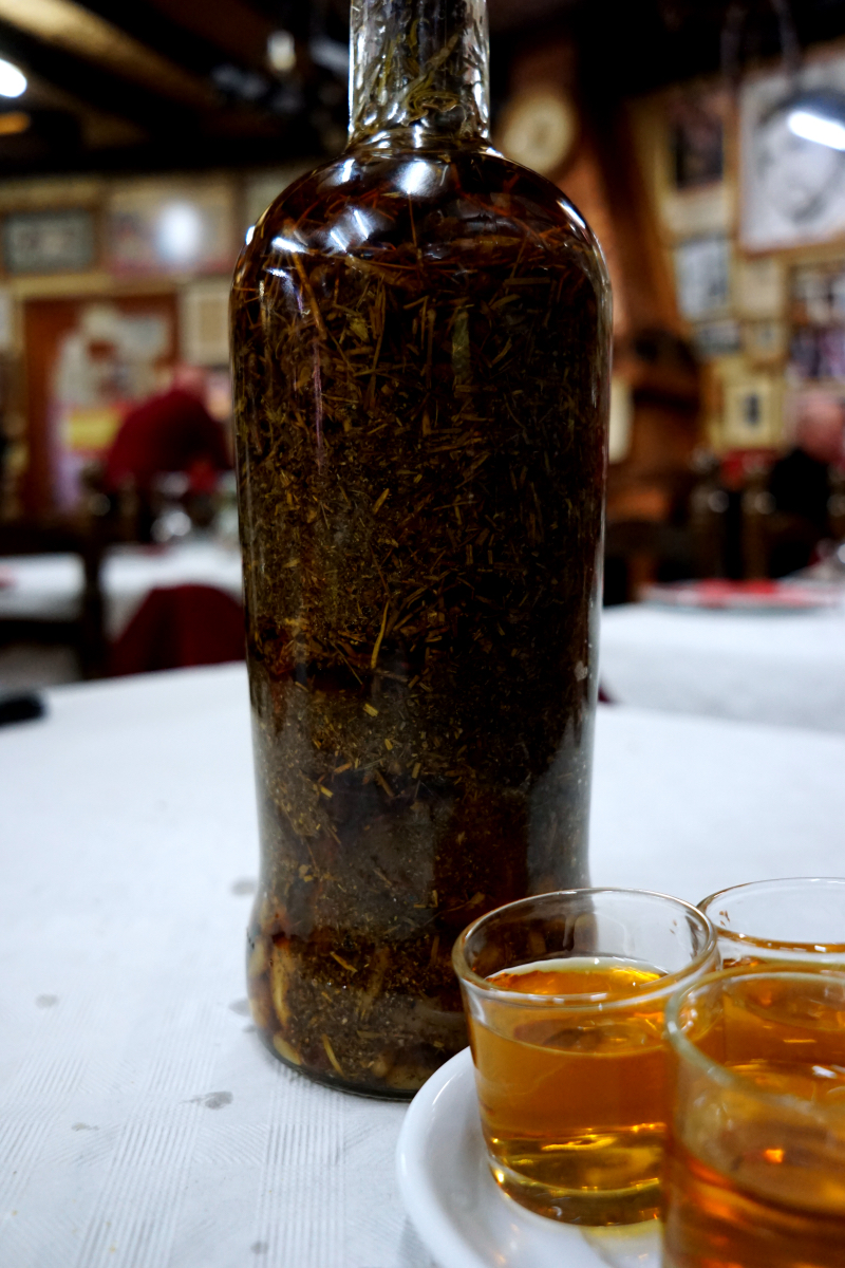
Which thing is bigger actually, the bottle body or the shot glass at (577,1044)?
the bottle body
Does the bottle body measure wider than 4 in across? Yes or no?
no
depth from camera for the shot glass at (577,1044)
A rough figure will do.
roughly 12 in
